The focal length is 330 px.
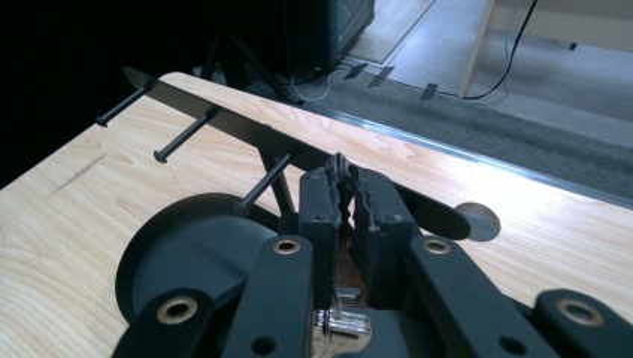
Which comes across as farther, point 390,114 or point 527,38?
point 527,38

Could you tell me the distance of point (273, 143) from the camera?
7.43 inches

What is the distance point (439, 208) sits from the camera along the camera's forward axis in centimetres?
15.3

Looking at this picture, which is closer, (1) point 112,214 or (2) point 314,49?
(1) point 112,214

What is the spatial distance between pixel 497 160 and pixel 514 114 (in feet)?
1.05

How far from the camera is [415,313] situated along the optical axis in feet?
0.24

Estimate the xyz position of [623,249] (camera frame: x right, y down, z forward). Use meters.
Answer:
(0.298, 0.069, 0.313)

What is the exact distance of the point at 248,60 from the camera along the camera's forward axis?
1.50 m

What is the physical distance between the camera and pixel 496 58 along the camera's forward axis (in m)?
1.73

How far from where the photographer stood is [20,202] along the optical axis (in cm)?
41.3

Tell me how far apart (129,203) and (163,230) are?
78 millimetres

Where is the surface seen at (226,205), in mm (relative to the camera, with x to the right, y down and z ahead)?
(-100, 30, 362)

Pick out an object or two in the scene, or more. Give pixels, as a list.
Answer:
- peg [263,182]

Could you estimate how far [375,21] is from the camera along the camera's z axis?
2.11 metres

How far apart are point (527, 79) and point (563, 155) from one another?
1.718 ft

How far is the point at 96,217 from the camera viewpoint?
387mm

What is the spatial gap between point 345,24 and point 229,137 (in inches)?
58.56

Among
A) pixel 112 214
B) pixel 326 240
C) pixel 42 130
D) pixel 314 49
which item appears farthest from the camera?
pixel 314 49
